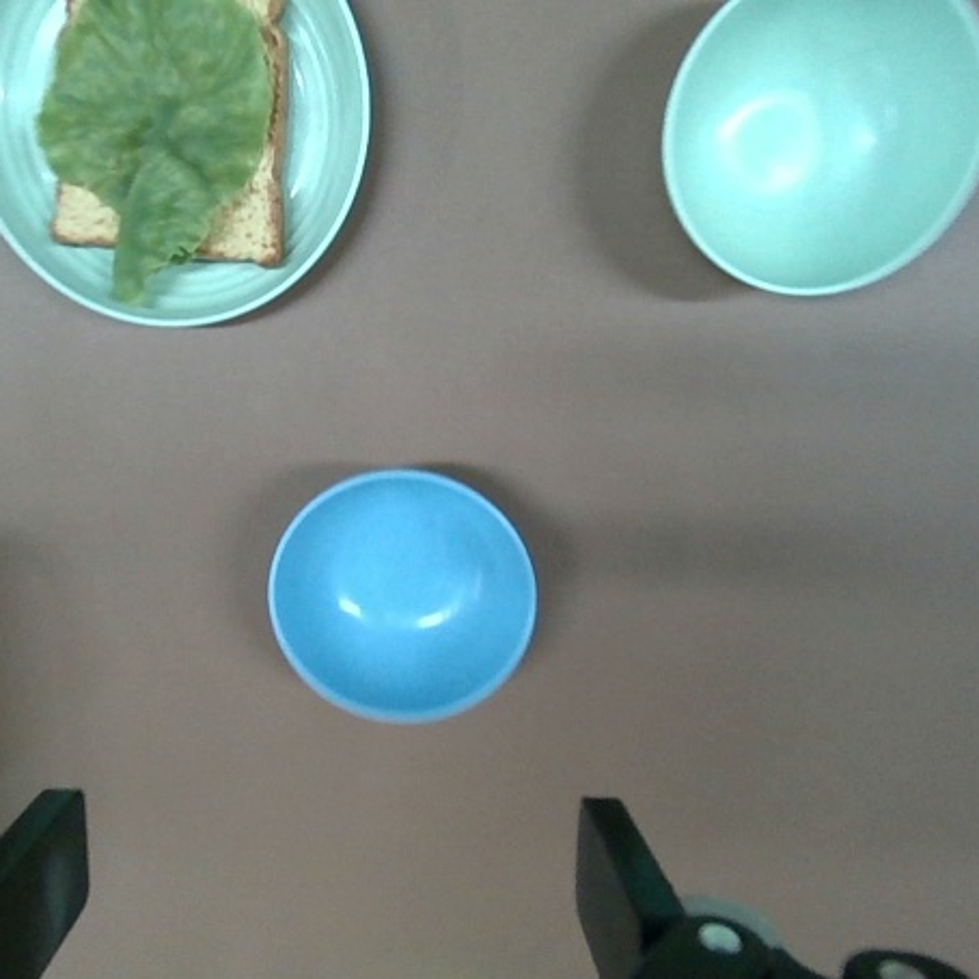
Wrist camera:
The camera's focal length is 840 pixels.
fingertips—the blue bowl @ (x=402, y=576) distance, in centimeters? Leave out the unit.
31.0
